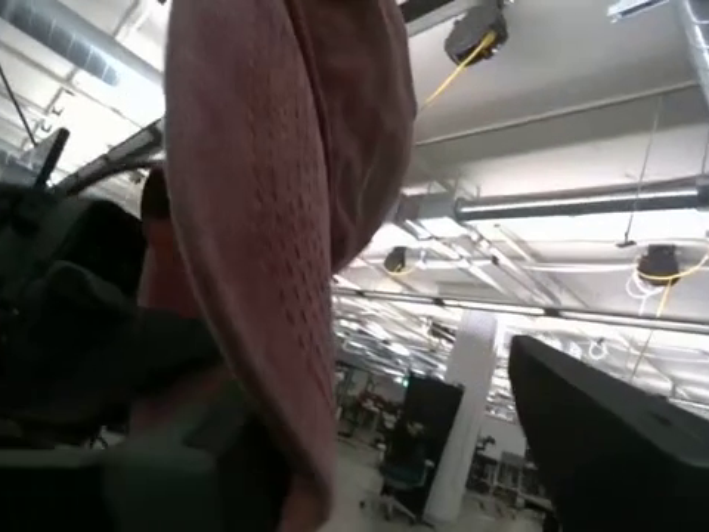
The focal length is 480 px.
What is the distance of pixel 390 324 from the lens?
558.4 cm

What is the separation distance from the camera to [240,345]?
7.5 cm

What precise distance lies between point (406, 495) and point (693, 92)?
14.681ft

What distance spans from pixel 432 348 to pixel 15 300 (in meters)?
5.478

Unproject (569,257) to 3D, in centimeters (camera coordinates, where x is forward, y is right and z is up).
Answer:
(414.1, 187.8, 7.1)

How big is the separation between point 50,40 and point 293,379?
397.6 centimetres

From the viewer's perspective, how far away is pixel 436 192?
12.964 feet

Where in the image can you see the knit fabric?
(272, 253)

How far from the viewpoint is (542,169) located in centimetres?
328.5

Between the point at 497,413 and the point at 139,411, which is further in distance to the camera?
the point at 497,413

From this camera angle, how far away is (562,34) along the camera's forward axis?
224.9cm

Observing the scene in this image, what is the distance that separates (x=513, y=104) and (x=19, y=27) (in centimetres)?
319.6

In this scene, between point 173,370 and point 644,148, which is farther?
point 644,148

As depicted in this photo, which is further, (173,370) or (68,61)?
(68,61)

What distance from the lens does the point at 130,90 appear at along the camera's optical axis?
3.440 meters

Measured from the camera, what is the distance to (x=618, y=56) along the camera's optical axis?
226.0cm

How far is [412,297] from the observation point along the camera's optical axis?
5.207 meters

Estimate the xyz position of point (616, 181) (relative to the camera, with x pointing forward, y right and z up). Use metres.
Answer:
(3.113, 1.729, 0.560)
